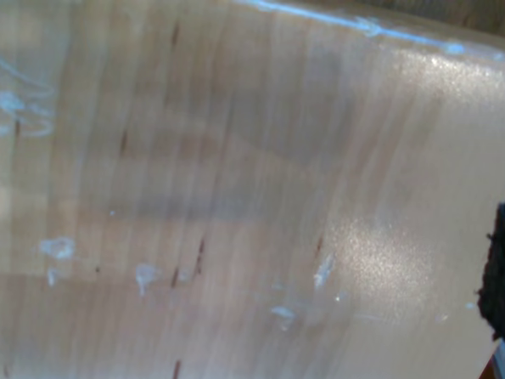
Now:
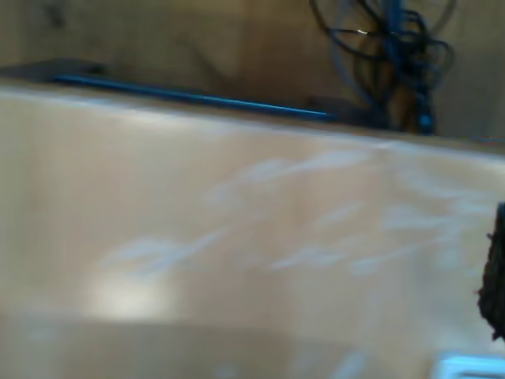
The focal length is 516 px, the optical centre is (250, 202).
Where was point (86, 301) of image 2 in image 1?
out of view
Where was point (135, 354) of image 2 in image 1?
out of view
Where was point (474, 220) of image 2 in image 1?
[18, 153]
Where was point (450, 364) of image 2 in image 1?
out of view
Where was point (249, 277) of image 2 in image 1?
out of view
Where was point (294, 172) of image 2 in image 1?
out of view
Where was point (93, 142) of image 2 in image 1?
out of view
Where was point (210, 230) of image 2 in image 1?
out of view
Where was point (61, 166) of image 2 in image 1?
out of view
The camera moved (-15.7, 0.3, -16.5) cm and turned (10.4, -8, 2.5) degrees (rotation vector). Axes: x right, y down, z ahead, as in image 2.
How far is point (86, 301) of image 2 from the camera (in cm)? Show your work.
Same point in image 1: out of view, so can't triangulate
Depth by eye ≈ 29.6 cm
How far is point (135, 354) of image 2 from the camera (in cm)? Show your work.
Same point in image 1: out of view, so can't triangulate
Depth by eye ≈ 30.6 cm
